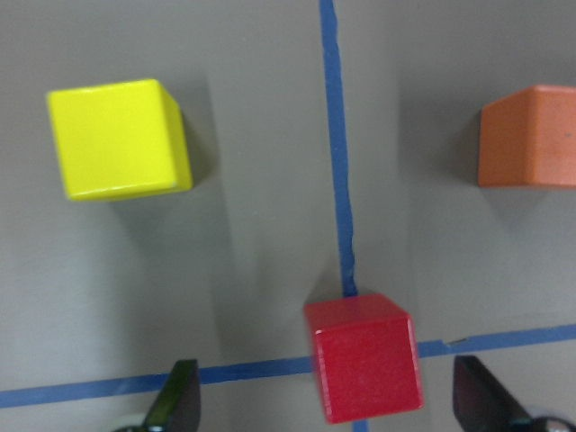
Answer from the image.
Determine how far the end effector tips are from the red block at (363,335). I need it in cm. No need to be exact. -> 5
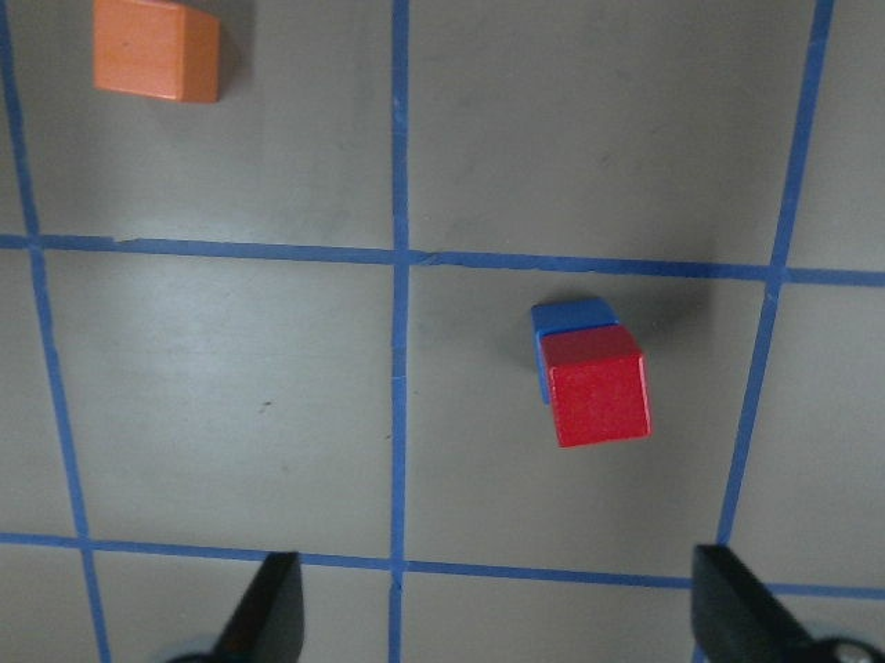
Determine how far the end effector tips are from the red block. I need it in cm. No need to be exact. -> 19
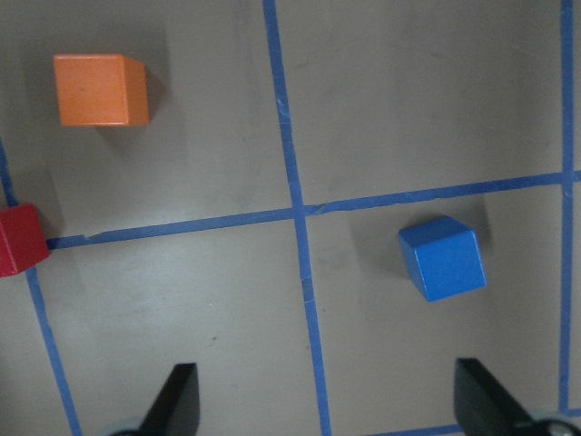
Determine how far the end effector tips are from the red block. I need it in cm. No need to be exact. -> 30
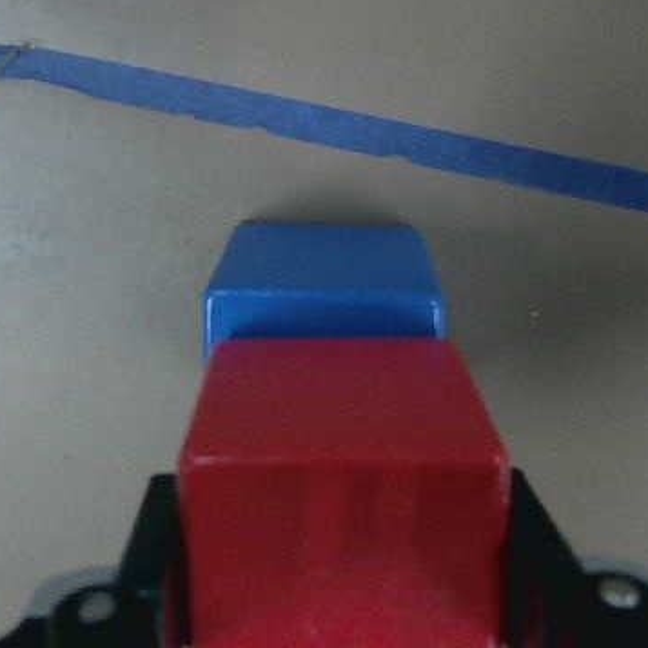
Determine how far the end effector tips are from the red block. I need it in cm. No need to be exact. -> 4
